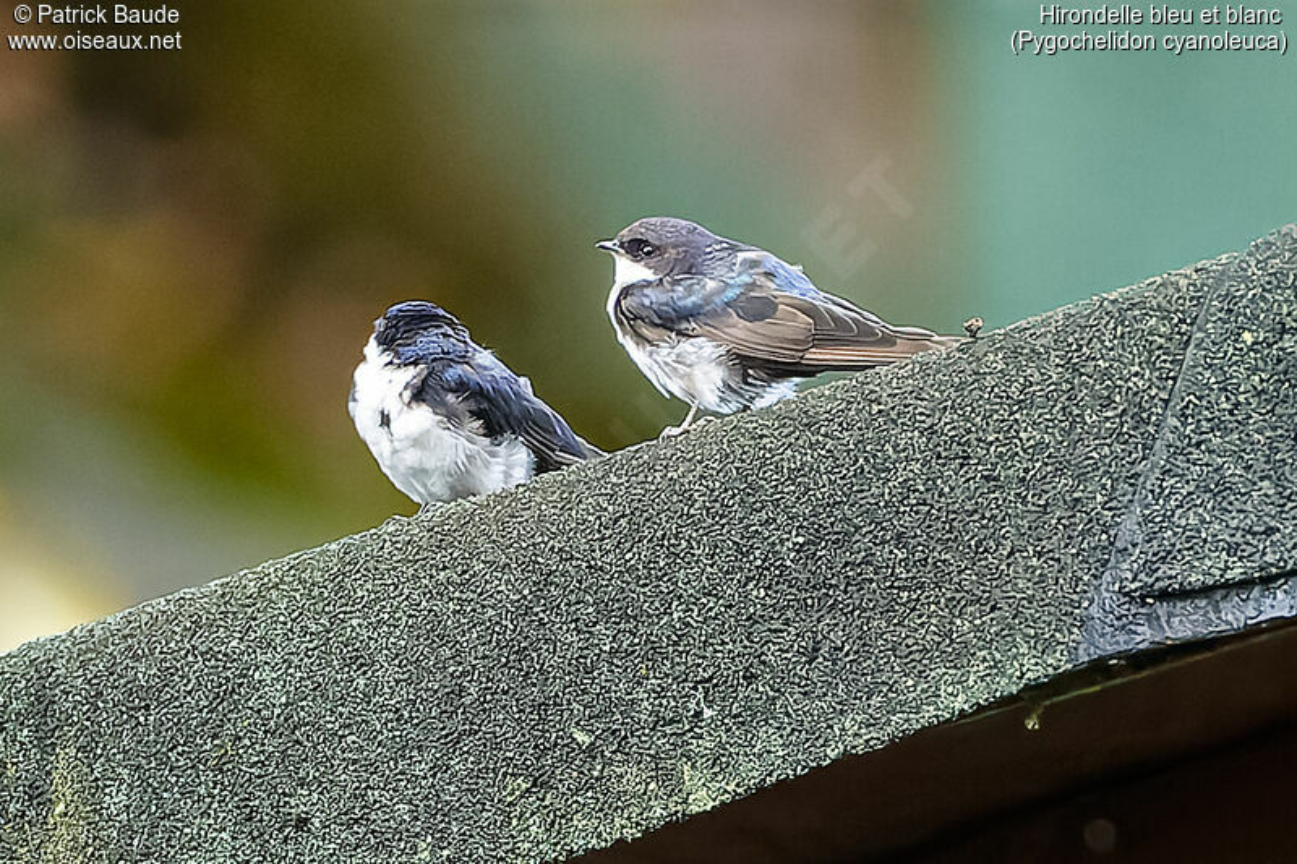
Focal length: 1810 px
| depth to the bird at column 735, row 321 | 52 centimetres |
